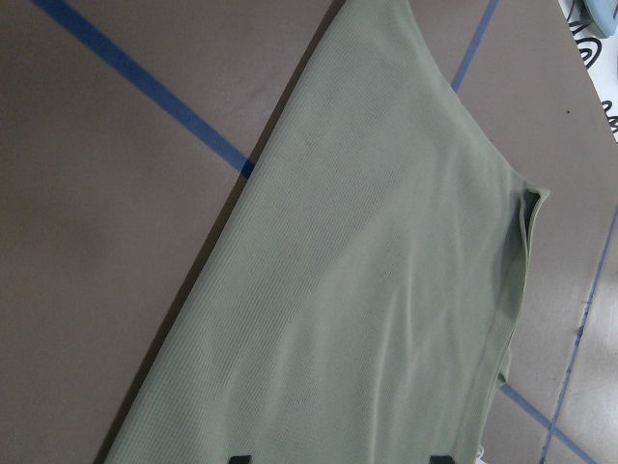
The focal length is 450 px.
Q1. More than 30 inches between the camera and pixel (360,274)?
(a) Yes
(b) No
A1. (b)

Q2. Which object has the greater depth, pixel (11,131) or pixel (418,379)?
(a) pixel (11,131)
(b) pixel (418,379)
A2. (b)

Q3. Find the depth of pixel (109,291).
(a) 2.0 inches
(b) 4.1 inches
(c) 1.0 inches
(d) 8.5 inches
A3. (d)

